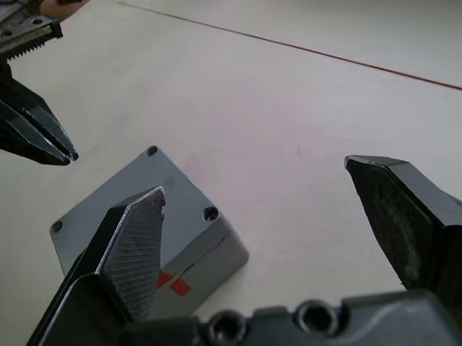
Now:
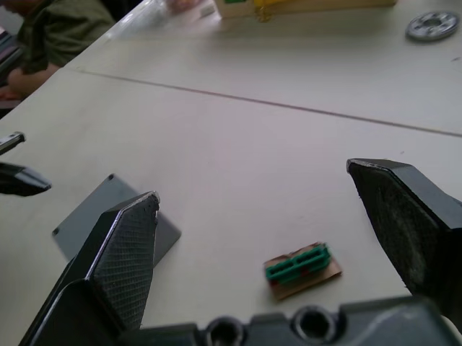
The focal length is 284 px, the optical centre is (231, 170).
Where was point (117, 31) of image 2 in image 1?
out of view
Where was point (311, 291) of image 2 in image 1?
out of view
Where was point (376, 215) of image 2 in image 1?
on the gripper
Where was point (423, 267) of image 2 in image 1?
on the gripper
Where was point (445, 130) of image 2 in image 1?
out of view
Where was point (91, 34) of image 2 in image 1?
out of view
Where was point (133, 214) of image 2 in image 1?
on the gripper
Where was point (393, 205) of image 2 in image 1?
on the gripper
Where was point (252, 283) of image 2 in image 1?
out of view
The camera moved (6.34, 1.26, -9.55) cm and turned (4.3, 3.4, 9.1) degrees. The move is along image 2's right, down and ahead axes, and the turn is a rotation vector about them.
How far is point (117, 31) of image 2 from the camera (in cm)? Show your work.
Match in image 1: out of view, so can't triangulate
Depth: about 66.3 cm
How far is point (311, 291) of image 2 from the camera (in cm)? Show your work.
Match in image 1: out of view, so can't triangulate
Depth: about 18.5 cm
